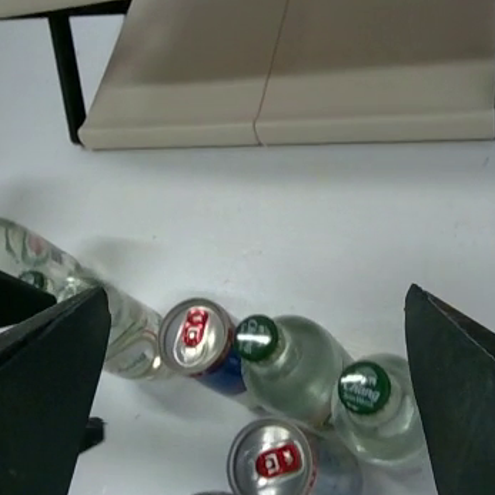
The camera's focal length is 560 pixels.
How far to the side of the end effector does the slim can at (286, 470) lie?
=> right 1.2cm
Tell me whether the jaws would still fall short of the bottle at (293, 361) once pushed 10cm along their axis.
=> no
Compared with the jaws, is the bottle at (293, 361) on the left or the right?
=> right
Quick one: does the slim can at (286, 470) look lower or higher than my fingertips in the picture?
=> lower
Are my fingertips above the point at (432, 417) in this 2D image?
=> yes
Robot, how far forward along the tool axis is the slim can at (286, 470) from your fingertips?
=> roughly 1.5cm
